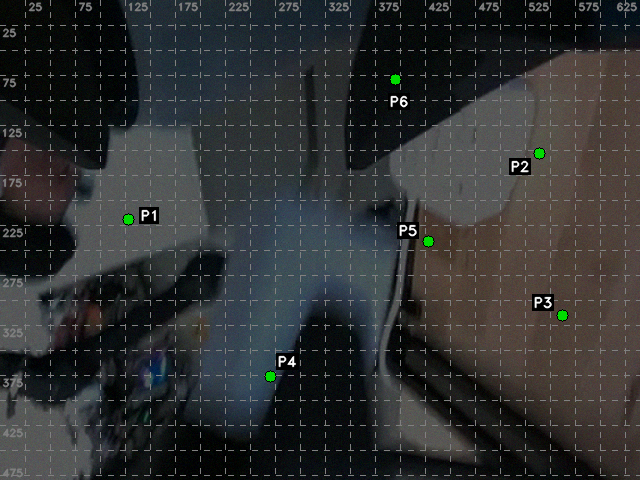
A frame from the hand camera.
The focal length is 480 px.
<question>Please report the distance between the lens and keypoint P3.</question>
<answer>about 0.402 metres</answer>
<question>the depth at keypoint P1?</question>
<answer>about 3.223 metres</answer>
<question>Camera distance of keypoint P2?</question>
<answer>about 0.371 metres</answer>
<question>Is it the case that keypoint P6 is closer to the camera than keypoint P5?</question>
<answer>yep</answer>
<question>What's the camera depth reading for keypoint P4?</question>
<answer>about 0.102 metres</answer>
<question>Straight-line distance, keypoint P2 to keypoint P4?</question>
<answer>about 0.332 metres</answer>
